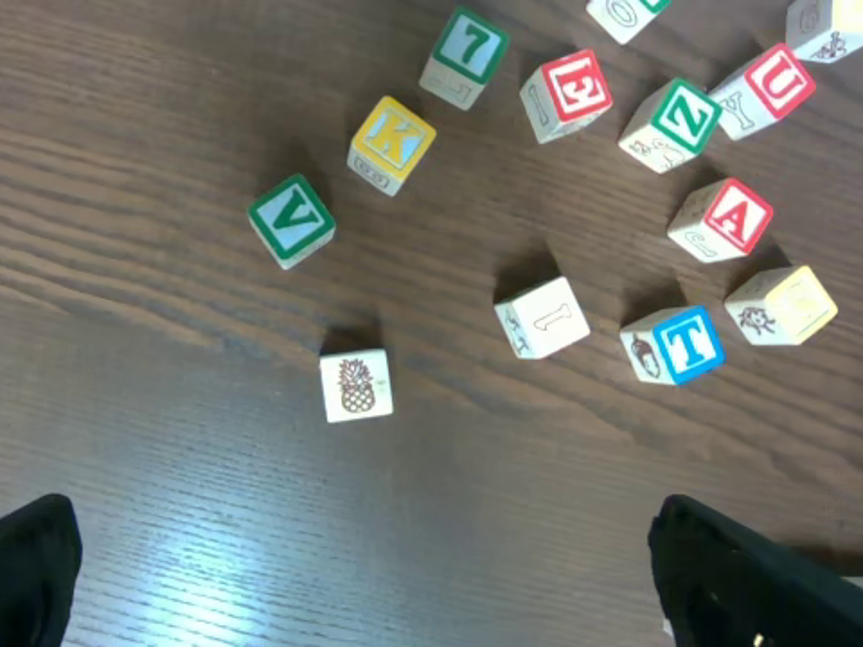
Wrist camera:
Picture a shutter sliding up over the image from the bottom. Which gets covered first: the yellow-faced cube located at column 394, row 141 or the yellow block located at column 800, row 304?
The yellow block.
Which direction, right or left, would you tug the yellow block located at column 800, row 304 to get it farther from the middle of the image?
Right.
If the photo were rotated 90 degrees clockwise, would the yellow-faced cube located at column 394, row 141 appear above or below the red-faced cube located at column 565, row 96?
Above.
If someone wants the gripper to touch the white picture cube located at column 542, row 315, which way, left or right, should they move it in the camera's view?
Right.
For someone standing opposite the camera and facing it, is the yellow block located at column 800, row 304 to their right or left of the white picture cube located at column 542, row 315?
Left.
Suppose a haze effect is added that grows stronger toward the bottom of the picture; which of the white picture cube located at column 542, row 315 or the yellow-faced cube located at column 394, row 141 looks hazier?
The white picture cube.
